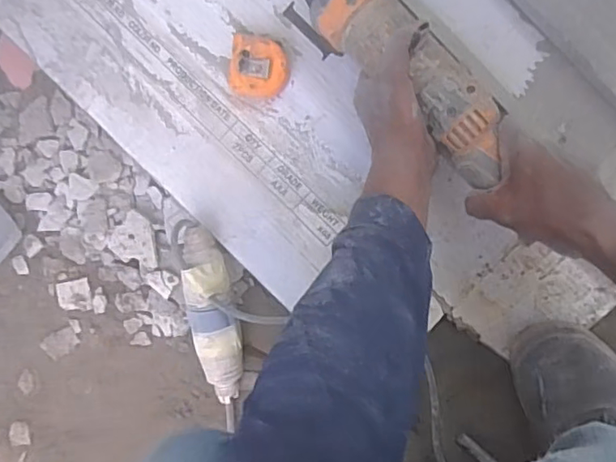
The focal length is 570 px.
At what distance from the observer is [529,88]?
0.56 metres

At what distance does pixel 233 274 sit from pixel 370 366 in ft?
1.06

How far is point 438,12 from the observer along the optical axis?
566 millimetres

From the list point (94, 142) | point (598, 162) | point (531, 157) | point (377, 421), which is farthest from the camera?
point (94, 142)

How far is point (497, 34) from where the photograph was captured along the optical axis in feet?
1.84

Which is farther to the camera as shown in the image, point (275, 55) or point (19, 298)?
point (19, 298)

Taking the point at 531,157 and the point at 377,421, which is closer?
the point at 377,421

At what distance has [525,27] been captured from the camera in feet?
1.82

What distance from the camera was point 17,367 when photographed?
2.265 feet

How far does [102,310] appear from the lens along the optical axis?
0.67 meters

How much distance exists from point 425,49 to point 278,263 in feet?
0.84

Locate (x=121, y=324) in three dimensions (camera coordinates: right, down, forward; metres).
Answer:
(-0.213, 0.108, 0.669)

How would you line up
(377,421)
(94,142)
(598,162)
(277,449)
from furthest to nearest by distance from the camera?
(94,142) → (598,162) → (377,421) → (277,449)

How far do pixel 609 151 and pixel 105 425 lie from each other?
0.64 m

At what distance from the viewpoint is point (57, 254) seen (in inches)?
26.18

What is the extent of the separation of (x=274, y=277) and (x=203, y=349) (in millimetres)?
106

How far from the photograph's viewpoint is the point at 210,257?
58.3 centimetres

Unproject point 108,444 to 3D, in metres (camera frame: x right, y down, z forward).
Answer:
(-0.238, 0.256, 0.698)

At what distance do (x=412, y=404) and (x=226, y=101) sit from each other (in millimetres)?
379

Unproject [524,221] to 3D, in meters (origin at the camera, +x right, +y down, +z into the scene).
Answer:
(0.171, -0.007, 0.442)

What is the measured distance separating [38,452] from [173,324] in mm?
240

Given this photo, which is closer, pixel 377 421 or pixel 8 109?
pixel 377 421

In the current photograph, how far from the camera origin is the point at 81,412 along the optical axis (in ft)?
2.29
